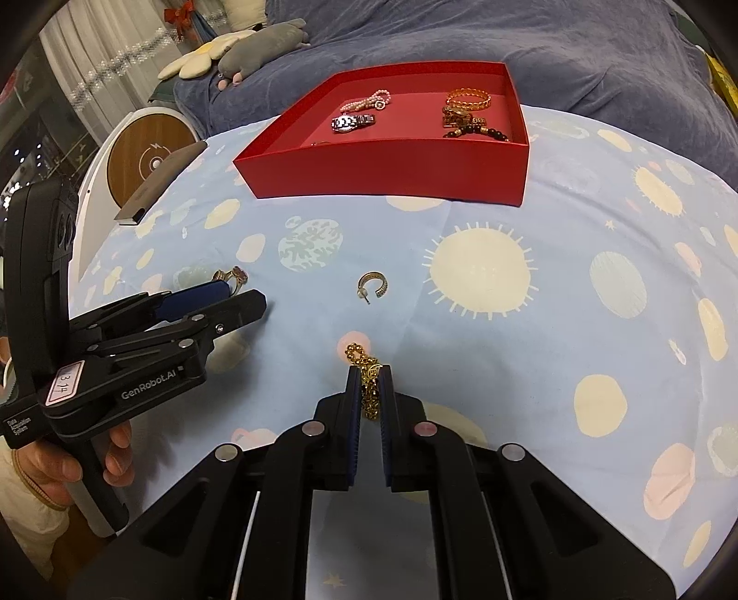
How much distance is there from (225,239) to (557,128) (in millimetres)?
361

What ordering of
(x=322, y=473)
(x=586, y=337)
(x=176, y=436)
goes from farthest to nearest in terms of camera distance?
(x=176, y=436), (x=586, y=337), (x=322, y=473)

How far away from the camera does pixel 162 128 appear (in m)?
0.759

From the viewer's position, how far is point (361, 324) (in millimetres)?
157

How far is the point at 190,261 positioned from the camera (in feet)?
0.772

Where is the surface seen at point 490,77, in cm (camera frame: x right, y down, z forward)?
(15.3, -28.1, 25.4)

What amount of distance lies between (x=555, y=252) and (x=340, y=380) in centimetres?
15.0

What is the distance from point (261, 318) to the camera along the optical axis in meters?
0.177

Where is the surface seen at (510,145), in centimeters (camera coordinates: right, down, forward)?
(8.2, -9.0, 13.3)

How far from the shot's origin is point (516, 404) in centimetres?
11.5

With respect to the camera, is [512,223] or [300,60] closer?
[512,223]

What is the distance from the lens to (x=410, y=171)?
0.587 feet

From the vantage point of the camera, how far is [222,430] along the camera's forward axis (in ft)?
0.465

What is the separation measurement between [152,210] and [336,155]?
1.240 ft

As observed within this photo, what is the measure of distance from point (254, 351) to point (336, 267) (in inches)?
2.96

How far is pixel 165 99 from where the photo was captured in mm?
796

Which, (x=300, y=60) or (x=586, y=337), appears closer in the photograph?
(x=586, y=337)

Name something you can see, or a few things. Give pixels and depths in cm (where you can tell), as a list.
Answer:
- red box (396, 166): 17.9 cm
- gold chain (367, 382)
- silver watch (353, 123): 27.9 cm
- brown flat case (161, 182): 37.9 cm
